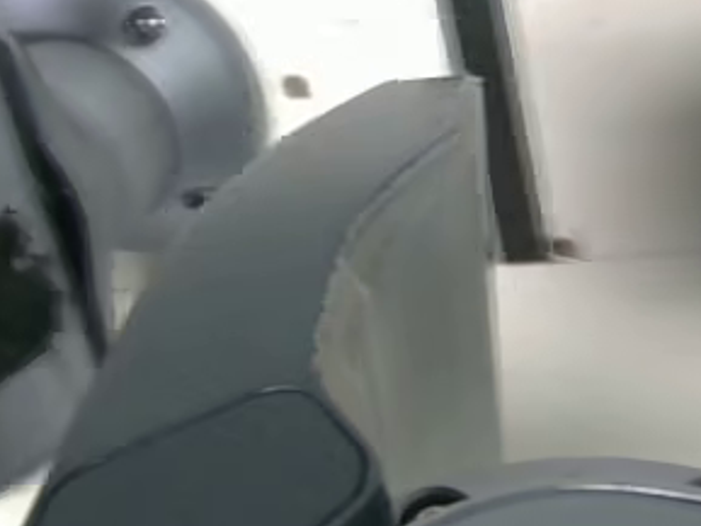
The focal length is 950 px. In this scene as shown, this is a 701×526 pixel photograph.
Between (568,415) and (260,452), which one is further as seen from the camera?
(568,415)

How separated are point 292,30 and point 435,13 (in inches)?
1.86

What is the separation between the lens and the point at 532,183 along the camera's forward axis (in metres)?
0.306

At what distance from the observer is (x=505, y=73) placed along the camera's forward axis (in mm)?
288

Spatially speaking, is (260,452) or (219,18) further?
(219,18)

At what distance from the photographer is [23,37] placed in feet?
0.997

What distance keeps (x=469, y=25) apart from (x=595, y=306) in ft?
0.357

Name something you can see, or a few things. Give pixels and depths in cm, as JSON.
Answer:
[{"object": "strip", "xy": [476, 30], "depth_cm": 28.3}]

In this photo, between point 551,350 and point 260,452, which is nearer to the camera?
point 260,452

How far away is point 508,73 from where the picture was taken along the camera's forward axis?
0.288 m

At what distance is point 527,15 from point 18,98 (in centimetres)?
14.3

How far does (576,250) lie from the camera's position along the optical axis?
1.032 feet

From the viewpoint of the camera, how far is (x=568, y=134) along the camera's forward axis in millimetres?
293

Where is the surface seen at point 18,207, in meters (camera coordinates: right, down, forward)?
(-0.077, -0.013, 0.231)

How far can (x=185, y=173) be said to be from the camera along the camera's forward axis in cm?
31.6

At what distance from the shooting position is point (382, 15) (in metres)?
0.289

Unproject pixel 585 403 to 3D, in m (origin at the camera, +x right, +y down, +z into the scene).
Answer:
(0.087, 0.052, 0.348)
